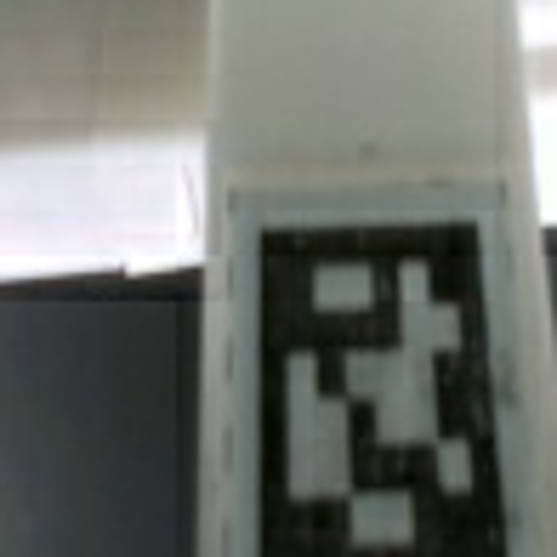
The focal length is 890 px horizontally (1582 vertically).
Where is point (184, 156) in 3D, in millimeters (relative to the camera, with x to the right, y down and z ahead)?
(-16, -12, 155)

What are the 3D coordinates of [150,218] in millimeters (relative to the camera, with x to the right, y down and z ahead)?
(-23, -6, 162)

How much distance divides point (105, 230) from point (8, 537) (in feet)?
0.465

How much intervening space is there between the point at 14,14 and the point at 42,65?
10mm

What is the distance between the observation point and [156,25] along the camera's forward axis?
6.41 inches

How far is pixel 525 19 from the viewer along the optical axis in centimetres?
14.2

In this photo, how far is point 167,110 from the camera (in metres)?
0.155

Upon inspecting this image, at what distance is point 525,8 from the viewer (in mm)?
142

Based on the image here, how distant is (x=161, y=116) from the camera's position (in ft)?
0.509

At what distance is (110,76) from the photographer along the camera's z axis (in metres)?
0.160

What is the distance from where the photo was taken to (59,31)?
16.5 centimetres

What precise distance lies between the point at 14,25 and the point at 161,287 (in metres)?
0.065

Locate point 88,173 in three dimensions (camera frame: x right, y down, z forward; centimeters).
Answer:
(-3.3, -1.0, 15.7)

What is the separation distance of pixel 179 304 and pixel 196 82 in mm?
74

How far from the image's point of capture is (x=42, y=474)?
26.6 centimetres

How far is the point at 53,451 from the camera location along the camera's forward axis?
10.26 inches
